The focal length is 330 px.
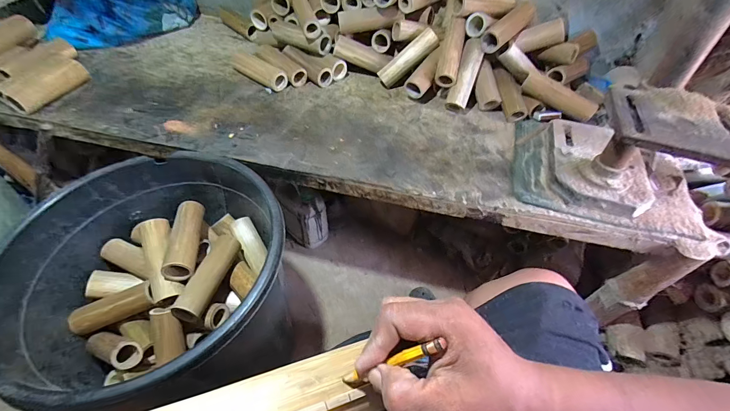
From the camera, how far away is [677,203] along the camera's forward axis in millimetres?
649

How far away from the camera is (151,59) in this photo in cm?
100.1

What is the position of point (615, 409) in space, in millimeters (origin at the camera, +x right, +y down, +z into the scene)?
(169, 138, 225)

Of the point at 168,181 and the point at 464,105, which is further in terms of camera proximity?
the point at 464,105

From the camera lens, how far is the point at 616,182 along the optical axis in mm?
626

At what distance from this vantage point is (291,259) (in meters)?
1.158

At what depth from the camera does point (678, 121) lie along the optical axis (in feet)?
1.465

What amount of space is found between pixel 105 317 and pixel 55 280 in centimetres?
11.8

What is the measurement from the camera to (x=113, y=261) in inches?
29.52

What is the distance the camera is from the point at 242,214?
826mm

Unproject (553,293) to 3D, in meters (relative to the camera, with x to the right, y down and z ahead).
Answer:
(0.305, 0.142, 0.541)

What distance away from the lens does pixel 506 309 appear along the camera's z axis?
538 millimetres

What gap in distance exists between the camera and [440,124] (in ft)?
2.779

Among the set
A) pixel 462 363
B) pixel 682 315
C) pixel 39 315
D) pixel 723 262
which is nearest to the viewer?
pixel 462 363

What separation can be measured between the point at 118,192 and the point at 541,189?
2.975 feet

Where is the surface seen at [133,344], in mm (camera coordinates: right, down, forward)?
(-427, 257, 616)

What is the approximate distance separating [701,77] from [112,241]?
54.79 inches

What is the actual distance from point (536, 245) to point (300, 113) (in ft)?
2.419

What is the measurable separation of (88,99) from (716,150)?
1.232m

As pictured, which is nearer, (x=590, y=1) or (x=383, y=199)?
(x=383, y=199)

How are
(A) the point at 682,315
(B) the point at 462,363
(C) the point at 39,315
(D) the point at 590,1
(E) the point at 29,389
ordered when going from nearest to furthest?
(B) the point at 462,363
(E) the point at 29,389
(C) the point at 39,315
(A) the point at 682,315
(D) the point at 590,1

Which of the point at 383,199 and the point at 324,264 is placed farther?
the point at 324,264

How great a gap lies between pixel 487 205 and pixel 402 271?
1.899ft
